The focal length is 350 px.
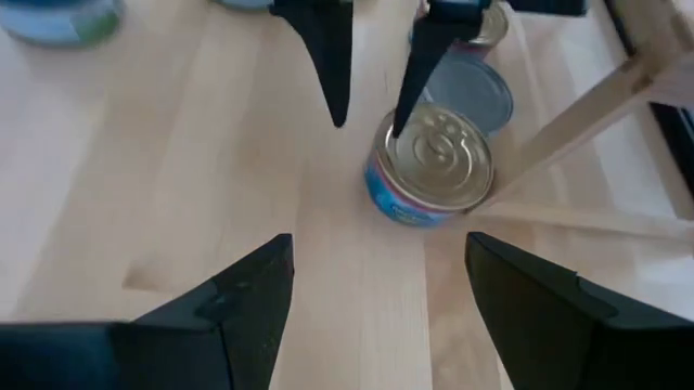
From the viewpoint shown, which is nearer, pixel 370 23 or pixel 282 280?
pixel 282 280

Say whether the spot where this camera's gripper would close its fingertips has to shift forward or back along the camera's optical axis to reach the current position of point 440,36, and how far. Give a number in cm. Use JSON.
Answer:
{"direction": "forward", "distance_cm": 6.0}

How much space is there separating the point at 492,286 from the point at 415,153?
157 mm

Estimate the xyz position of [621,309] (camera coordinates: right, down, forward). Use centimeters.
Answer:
(4.8, 2.0, 6.0)

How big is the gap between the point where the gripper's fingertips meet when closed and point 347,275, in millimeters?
132

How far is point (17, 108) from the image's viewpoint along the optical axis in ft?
0.760

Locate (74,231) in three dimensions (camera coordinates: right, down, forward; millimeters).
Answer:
(-165, 22, 209)

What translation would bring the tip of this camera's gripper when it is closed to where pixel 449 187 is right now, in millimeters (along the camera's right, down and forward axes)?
(57, -23, 122)

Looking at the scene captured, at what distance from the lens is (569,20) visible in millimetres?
440

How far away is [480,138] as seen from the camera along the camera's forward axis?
255 mm

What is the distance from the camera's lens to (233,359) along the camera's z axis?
64 millimetres

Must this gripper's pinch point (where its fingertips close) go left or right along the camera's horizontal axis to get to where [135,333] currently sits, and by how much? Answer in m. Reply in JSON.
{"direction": "left", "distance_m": 0.035}

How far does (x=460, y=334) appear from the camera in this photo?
237 mm

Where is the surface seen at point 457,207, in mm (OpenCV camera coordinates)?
(71, 8, 226)

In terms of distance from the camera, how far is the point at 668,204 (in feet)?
1.106

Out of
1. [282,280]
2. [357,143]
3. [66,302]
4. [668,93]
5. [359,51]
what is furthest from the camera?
[359,51]

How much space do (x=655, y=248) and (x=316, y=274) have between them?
307 millimetres

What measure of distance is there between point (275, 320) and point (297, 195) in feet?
0.556

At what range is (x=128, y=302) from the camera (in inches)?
7.85

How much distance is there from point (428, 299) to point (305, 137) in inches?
5.97

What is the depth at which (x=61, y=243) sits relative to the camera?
20.4 cm

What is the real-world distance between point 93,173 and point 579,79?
0.470 m

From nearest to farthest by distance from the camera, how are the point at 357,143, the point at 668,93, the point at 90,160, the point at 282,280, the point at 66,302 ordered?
the point at 282,280 → the point at 668,93 → the point at 66,302 → the point at 90,160 → the point at 357,143

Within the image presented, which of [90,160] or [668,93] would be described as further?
[90,160]

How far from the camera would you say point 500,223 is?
0.283 meters

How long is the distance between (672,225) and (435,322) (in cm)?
26.7

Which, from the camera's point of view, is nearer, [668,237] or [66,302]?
[66,302]
